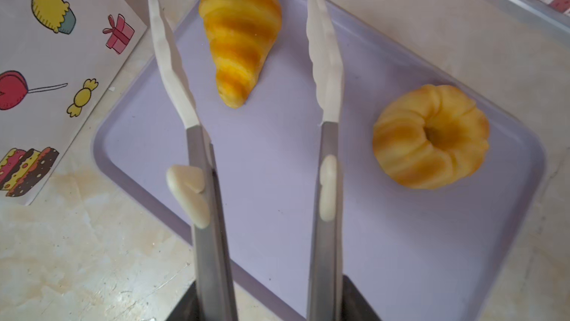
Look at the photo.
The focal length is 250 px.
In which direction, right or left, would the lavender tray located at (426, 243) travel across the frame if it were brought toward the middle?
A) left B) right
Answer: A
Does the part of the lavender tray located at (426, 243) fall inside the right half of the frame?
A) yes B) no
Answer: A
